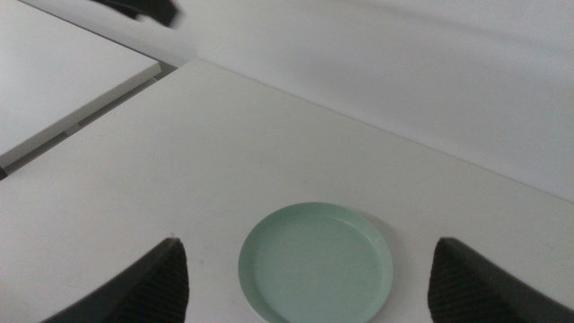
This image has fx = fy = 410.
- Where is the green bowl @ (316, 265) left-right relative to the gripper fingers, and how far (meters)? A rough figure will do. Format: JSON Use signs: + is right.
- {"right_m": 0.03}
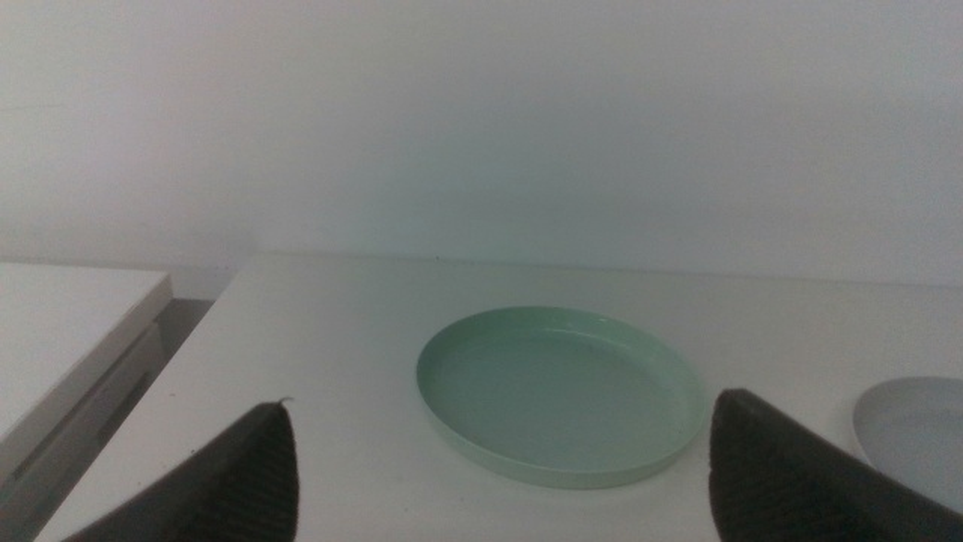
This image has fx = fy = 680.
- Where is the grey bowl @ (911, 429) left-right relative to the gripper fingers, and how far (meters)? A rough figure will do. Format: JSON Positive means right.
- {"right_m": 0.28}
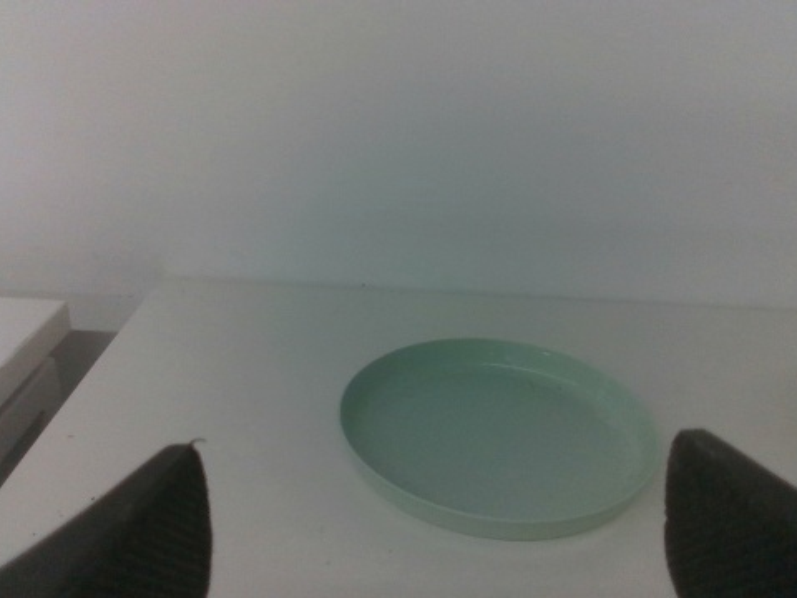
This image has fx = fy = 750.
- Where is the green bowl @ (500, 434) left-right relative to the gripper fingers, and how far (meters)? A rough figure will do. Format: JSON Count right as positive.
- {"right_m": 0.05}
